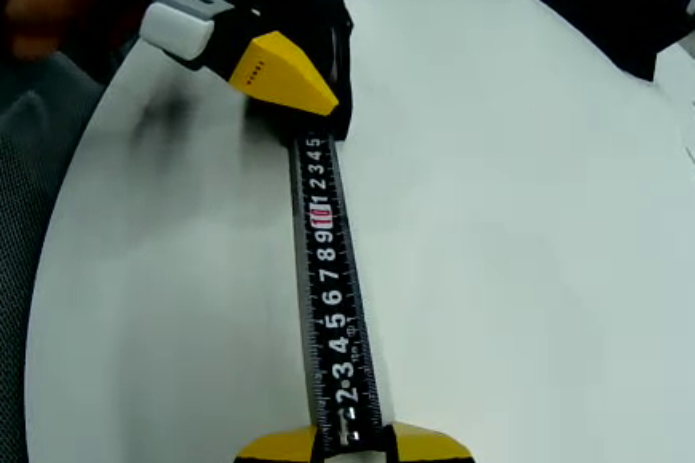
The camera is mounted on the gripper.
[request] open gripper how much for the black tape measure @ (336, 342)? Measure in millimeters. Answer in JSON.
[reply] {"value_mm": 23}
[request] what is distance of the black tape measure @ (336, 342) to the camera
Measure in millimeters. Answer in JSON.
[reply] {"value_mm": 124}
